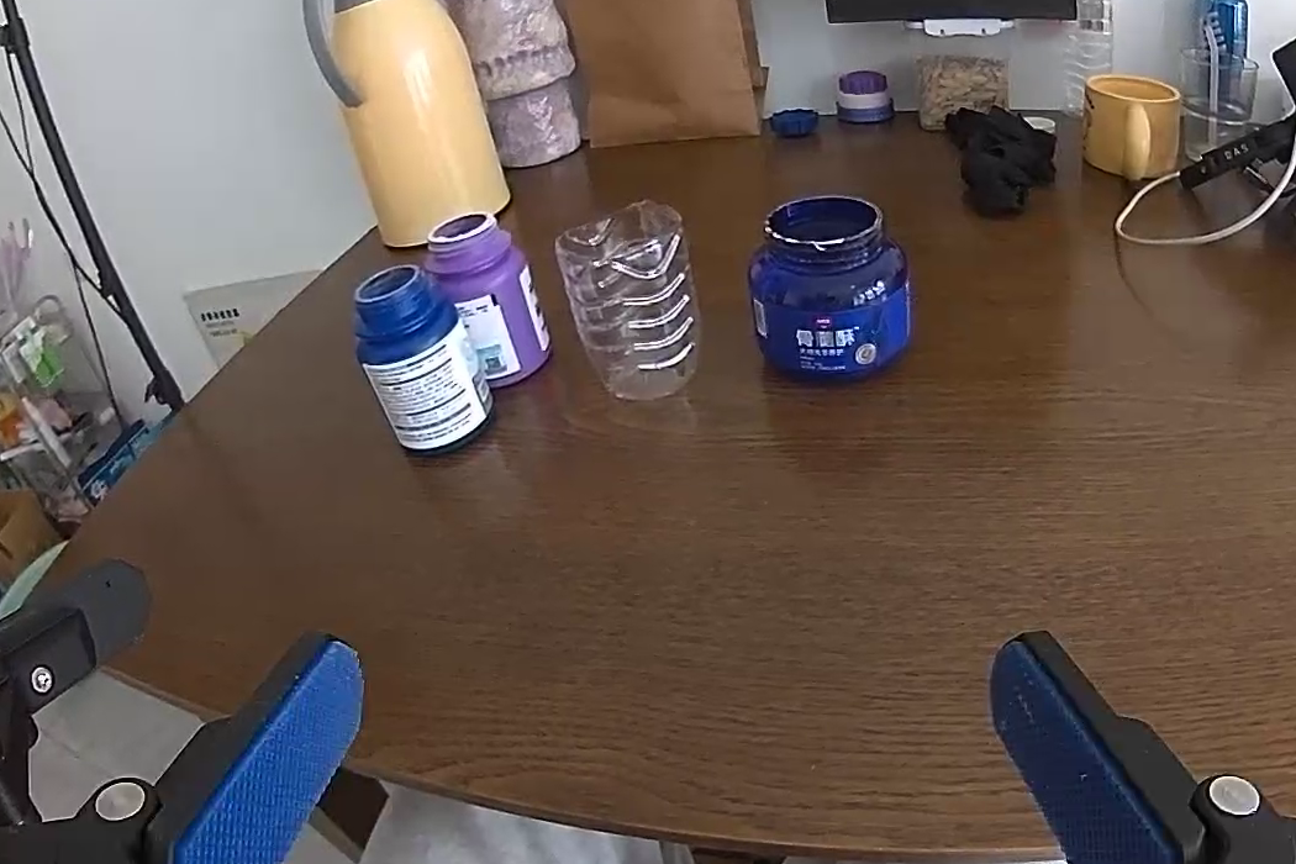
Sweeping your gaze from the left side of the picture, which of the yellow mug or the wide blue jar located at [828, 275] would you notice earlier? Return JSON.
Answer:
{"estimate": "the wide blue jar"}
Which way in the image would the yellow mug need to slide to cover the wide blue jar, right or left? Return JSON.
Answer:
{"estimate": "left"}
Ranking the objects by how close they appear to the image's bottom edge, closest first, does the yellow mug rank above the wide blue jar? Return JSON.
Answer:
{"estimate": "no"}
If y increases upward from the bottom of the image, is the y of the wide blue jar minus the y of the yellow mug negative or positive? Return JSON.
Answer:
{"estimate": "negative"}
